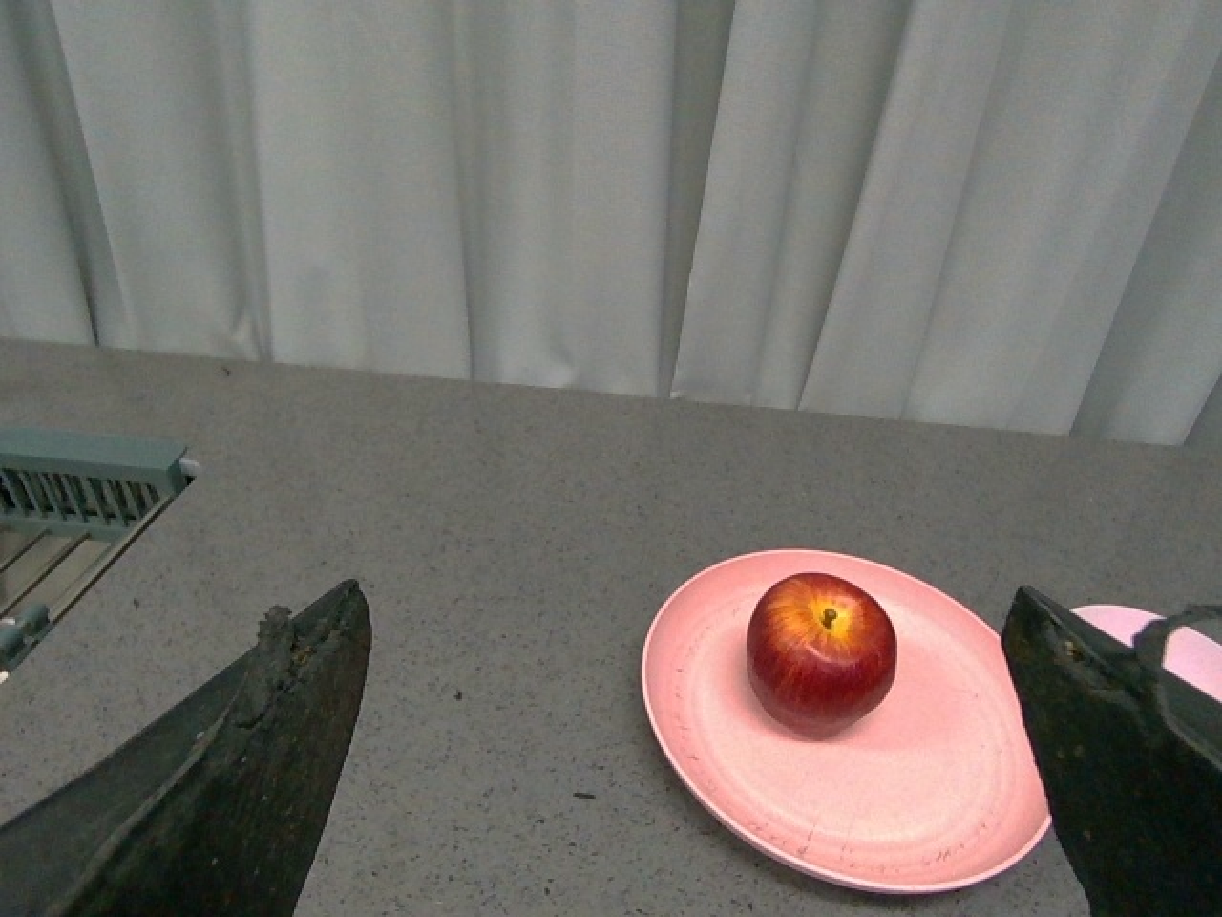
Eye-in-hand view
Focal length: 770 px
**Question:** If the wrist turned the camera away from the pale green slatted rack near (x=79, y=491), would it be turning right or left?
**Answer:** right

**Question:** Stitching this image onto the left end of a panorama, would the plate near (x=923, y=801) sit nearer the stitch line than the far edge?
**Answer:** yes

